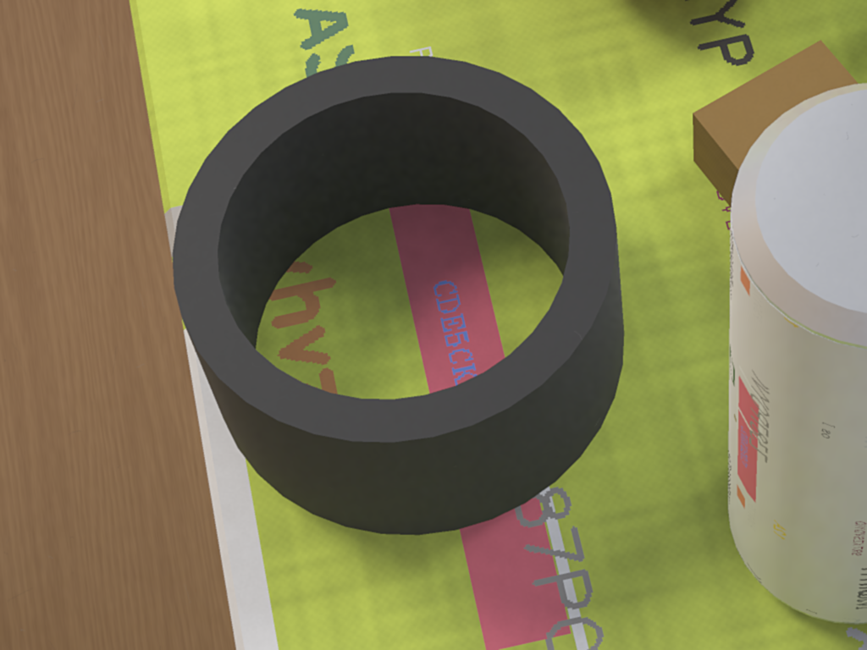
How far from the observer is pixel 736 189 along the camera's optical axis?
0.413m

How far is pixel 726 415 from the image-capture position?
0.537 m

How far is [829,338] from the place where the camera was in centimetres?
39.9

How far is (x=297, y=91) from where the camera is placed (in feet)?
1.748

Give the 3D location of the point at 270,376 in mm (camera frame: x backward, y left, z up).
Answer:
(-499, 34, -11)

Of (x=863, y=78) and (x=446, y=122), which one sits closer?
(x=446, y=122)

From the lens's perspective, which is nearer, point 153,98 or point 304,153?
point 304,153

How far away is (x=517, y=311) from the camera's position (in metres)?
0.555

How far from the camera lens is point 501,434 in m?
0.499

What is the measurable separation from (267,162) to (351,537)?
0.086 meters

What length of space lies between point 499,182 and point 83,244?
1004 millimetres

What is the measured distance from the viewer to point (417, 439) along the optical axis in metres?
0.489

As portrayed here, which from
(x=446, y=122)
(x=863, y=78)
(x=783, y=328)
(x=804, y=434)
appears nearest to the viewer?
(x=783, y=328)

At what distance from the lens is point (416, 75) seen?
532mm

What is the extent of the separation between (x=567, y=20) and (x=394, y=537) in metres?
0.143

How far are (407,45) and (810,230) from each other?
0.210 meters

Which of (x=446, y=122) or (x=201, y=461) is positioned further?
(x=201, y=461)

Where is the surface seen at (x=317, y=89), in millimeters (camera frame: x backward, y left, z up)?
(-533, 26, 52)

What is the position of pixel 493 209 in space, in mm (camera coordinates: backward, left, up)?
(-565, -14, 27)

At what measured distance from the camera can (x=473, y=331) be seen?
55.4 cm

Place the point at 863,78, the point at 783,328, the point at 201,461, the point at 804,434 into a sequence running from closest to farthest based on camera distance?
1. the point at 783,328
2. the point at 804,434
3. the point at 863,78
4. the point at 201,461

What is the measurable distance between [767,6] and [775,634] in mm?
164

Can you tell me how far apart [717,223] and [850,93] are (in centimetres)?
14.6
